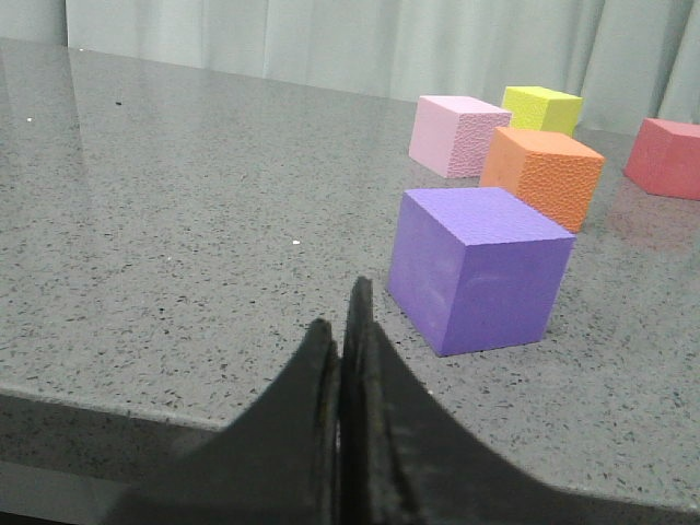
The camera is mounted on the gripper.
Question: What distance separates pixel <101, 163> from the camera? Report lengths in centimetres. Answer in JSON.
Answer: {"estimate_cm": 40.7}

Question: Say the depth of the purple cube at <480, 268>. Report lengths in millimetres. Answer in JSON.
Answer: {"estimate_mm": 233}

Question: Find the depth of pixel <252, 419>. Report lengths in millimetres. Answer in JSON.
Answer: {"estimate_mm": 77}

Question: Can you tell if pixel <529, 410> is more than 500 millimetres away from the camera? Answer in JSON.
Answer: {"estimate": false}

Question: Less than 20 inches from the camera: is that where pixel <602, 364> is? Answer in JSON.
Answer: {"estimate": true}

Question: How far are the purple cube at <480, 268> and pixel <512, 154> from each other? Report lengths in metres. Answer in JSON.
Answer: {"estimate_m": 0.184}

